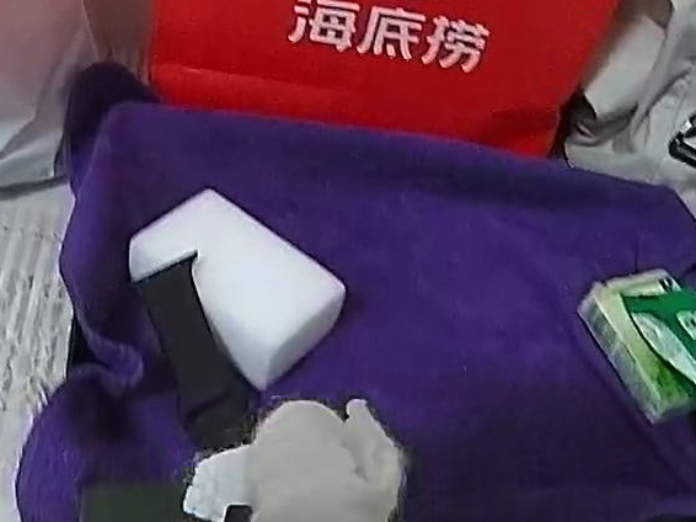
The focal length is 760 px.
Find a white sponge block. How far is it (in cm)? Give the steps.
Pixel: (247, 283)
Edge pixels: (165, 215), (312, 348)
Size in the image = √((312 − 165)² + (348 − 215)²) = 198 px
Real size ≈ 8.4 cm
Distance = focal length × real size ÷ size in the image = 760 × 8.4 ÷ 198 = 32.2 cm
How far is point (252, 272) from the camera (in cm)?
30.6
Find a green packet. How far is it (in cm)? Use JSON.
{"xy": [690, 369], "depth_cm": 32.4}
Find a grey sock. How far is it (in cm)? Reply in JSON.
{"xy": [315, 517], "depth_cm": 10.7}
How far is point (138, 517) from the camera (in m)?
0.206
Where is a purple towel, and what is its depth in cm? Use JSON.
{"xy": [444, 271], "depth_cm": 37.5}
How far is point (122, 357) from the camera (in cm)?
27.2
